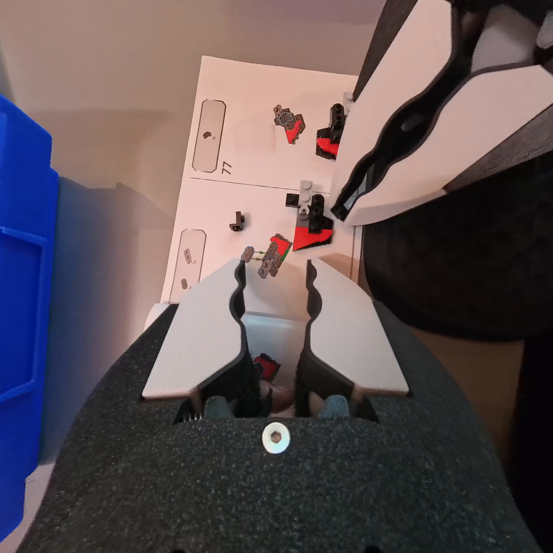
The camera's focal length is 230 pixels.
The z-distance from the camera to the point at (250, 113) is 17 centimeters.
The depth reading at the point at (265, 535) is 4 centimeters.
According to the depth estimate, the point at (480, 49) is 10 centimeters from the camera.
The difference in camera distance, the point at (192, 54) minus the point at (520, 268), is 3 centimeters.
